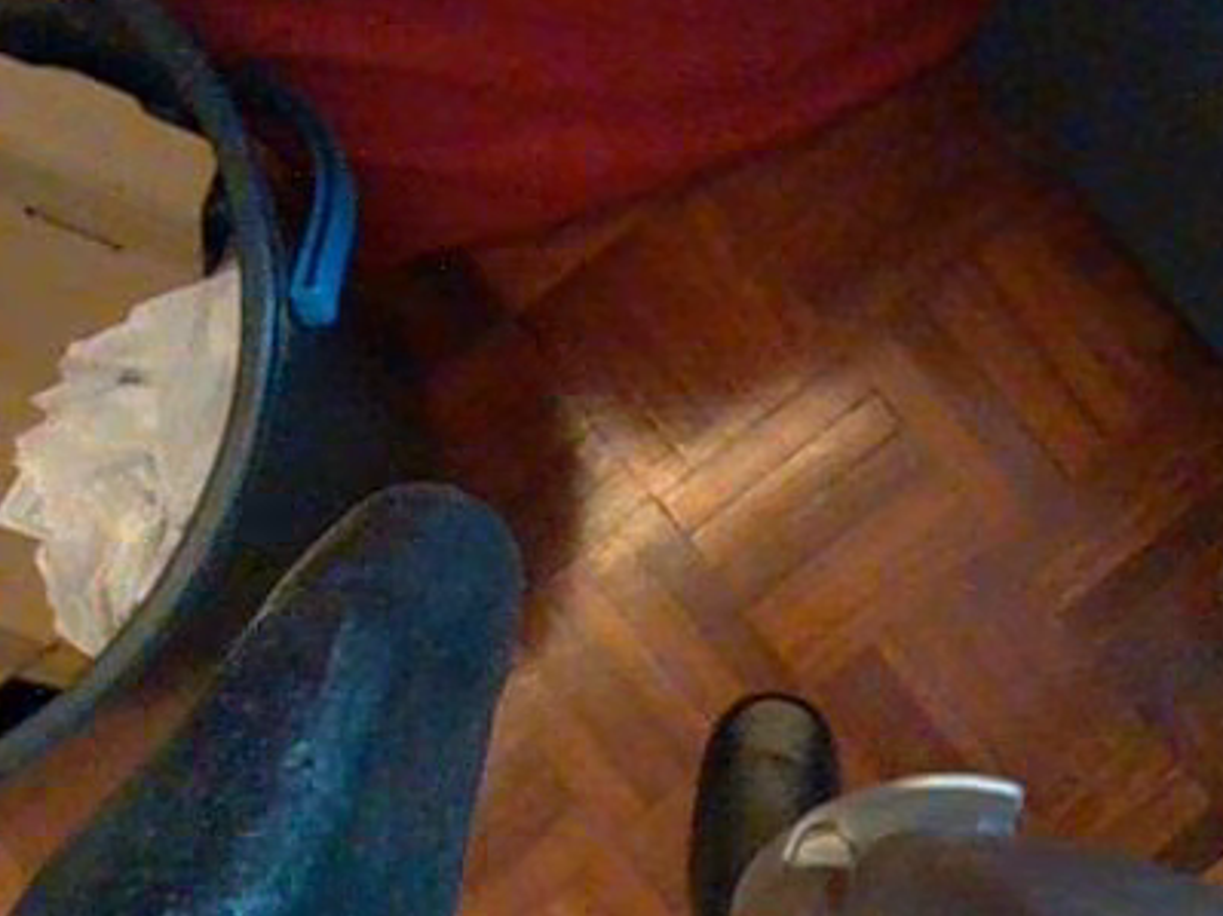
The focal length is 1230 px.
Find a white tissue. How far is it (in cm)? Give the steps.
Location: (118, 461)
Edges: (51, 601), (185, 289)
Apparent span = sqrt((185 - 51)**2 + (601 - 289)**2) = 340 px
Physical span ~ 12.9 cm
Depth = focal length * physical span / apparent span = 1230 * 12.9 / 340 = 46.7 cm
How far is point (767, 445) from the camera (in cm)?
63.8
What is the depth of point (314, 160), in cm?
43.2
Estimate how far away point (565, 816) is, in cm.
62.0
